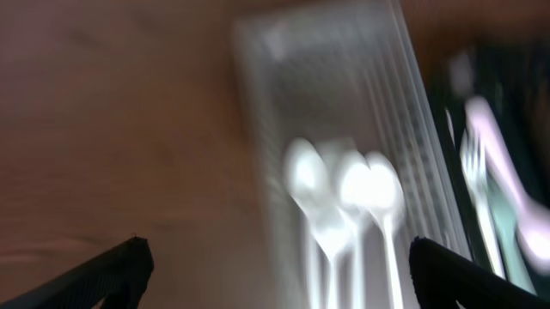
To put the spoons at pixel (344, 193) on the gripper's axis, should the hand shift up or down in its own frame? Down
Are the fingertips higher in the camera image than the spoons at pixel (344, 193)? No
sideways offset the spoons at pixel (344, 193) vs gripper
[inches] Right by 2.7 in
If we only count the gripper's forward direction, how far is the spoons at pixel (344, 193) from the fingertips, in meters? 0.171 m
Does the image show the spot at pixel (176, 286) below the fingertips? Yes
